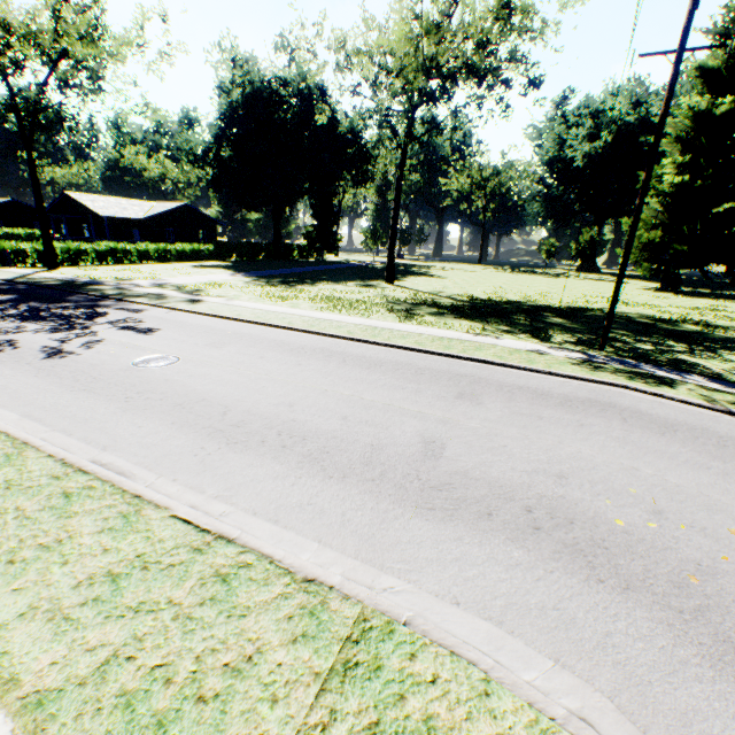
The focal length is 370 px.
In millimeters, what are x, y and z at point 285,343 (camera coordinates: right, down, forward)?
(-2737, -785, 12250)

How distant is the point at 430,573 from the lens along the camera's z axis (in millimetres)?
4008

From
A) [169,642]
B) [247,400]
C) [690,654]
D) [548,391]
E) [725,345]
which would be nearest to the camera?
[169,642]

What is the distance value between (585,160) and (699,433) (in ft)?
192

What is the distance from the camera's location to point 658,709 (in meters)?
2.89

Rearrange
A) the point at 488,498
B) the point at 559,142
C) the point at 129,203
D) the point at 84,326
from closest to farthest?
1. the point at 488,498
2. the point at 84,326
3. the point at 129,203
4. the point at 559,142

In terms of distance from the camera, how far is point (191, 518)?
4457 mm

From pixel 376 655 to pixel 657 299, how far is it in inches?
1445

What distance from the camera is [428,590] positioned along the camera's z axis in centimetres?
380

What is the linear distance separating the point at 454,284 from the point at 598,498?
30.0 m

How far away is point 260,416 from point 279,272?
3069cm

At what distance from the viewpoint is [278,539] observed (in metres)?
4.37

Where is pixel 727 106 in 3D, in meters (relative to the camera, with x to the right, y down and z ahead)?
(30.03, -21.79, 30.66)

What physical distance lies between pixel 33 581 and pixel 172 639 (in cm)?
166

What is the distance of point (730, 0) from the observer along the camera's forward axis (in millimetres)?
29125

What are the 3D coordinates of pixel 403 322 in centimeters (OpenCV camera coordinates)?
(162, -203, 1642)

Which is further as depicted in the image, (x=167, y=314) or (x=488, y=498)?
(x=167, y=314)

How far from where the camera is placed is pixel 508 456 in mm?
6305

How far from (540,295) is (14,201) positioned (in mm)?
75802

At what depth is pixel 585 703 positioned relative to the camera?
2.90 metres

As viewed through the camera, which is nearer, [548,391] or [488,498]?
[488,498]

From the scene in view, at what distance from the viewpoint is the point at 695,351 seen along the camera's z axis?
13.9m

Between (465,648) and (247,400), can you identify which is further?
(247,400)
